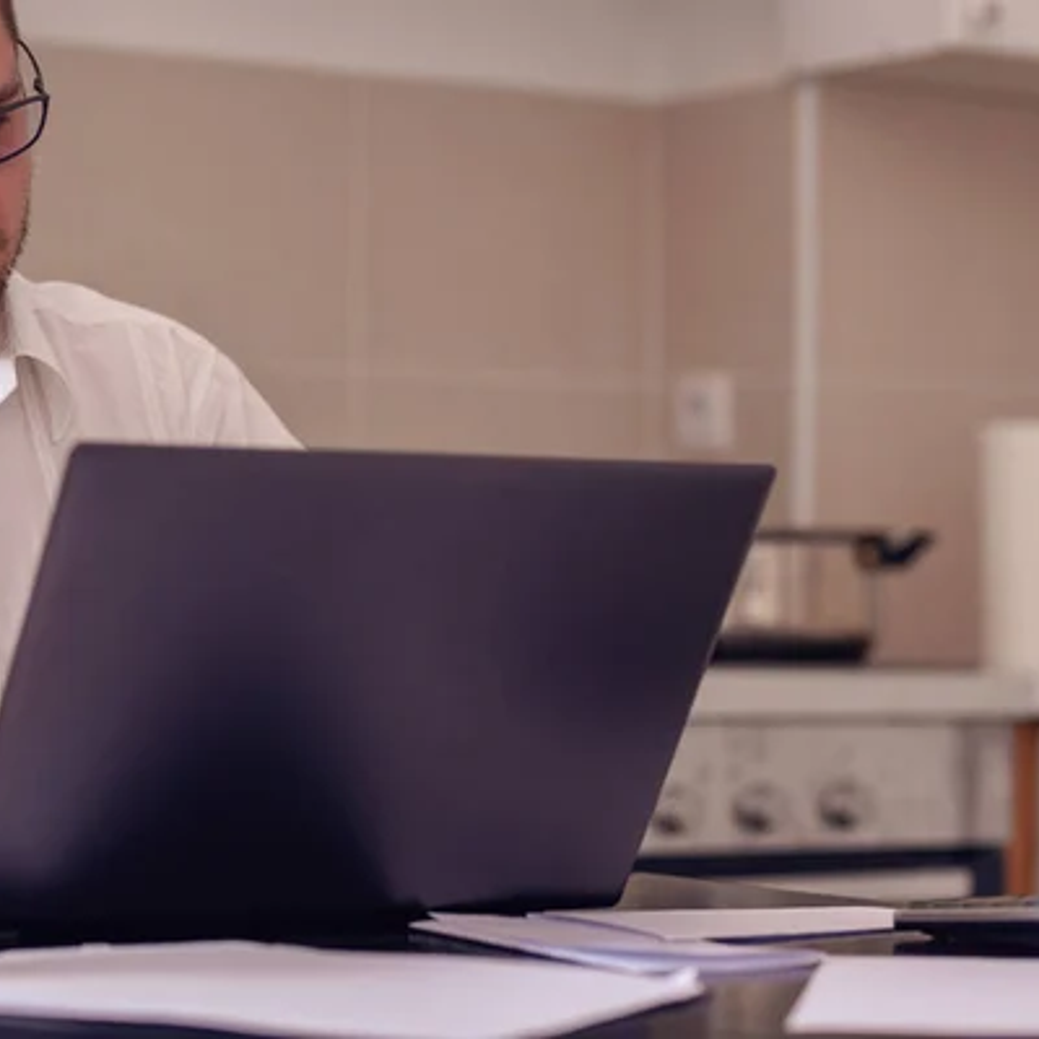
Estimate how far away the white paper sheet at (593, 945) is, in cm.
224.7
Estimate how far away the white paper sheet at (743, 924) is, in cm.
238.2
